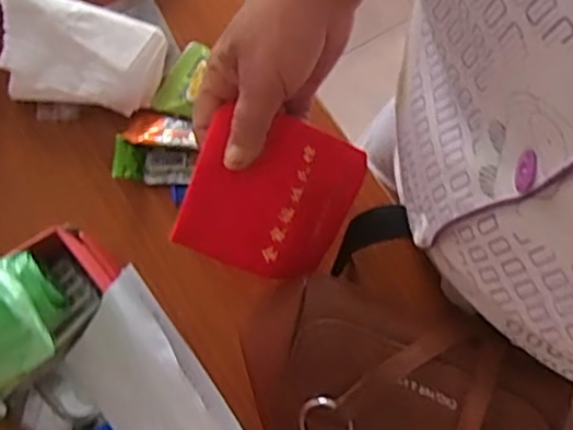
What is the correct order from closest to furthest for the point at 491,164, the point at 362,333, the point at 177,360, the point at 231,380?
the point at 491,164
the point at 177,360
the point at 362,333
the point at 231,380

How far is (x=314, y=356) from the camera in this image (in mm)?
402

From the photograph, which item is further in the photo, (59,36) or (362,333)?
(59,36)

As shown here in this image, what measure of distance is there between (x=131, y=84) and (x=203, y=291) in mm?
165

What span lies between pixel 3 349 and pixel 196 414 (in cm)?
11.1

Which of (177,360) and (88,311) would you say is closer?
(177,360)

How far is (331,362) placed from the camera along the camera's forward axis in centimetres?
40.0

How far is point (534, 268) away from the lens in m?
0.282

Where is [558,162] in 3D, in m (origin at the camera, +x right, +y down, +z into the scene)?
(0.094, -0.018, 0.238)

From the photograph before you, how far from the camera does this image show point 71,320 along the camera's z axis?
0.408 m

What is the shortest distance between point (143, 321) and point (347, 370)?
0.122 meters

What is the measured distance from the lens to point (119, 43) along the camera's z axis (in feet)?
1.684

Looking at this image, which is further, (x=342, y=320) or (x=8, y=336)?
(x=342, y=320)

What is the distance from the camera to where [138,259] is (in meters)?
0.488

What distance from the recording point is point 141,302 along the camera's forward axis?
35.9cm

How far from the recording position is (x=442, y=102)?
313 millimetres

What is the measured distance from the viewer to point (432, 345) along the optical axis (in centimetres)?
38.6

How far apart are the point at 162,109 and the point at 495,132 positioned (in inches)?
12.15

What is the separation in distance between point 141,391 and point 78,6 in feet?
1.012

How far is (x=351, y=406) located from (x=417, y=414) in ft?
0.123

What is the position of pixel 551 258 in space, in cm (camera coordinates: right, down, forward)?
(10.5, 1.7, 27.2)

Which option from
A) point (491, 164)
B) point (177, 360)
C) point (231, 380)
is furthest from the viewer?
point (231, 380)

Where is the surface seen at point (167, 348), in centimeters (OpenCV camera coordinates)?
(-6.0, 6.8, 34.8)
